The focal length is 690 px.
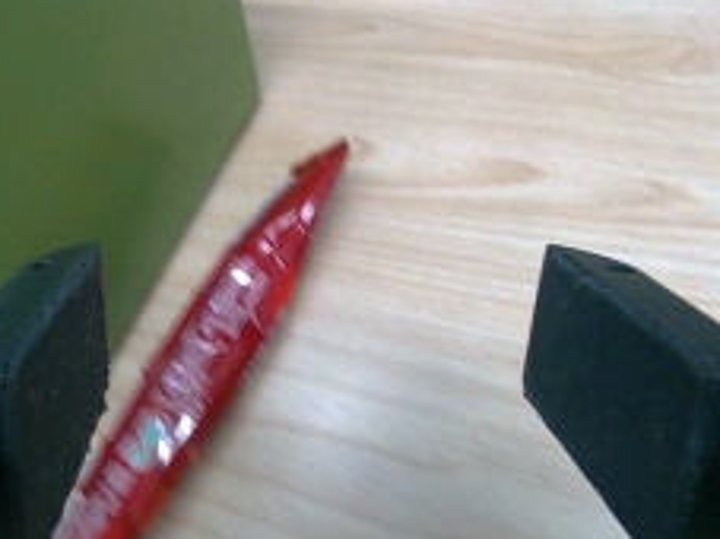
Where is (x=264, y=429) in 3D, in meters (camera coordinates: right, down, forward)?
(-0.023, 0.038, 0.164)

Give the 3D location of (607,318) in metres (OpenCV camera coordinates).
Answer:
(0.030, 0.006, 0.090)

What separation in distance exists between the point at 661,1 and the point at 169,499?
22.8 cm

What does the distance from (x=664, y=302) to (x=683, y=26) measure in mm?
189

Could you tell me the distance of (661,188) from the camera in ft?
0.66

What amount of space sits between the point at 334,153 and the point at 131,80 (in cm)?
6.2

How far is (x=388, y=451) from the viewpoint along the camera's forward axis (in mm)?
160

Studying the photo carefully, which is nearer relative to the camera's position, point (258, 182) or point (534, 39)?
point (258, 182)

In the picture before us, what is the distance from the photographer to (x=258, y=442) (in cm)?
16.2

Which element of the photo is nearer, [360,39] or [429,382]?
[429,382]

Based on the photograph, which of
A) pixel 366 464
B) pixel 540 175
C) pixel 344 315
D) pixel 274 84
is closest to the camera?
pixel 366 464

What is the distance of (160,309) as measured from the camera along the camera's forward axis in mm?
186

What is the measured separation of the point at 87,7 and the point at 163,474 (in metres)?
0.10

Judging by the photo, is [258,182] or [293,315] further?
[258,182]

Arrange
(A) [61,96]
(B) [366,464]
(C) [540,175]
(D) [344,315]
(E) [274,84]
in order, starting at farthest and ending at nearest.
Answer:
(E) [274,84] > (C) [540,175] > (D) [344,315] > (B) [366,464] > (A) [61,96]

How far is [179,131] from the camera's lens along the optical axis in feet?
0.60

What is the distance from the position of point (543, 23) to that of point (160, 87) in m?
0.14

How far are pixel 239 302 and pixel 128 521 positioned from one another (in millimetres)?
56

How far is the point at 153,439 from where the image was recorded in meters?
0.15

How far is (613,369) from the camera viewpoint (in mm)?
89

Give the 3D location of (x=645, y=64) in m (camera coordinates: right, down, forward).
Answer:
(0.089, -0.065, 0.234)

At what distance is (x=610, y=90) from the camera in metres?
0.23

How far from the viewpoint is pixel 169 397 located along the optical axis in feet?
0.50
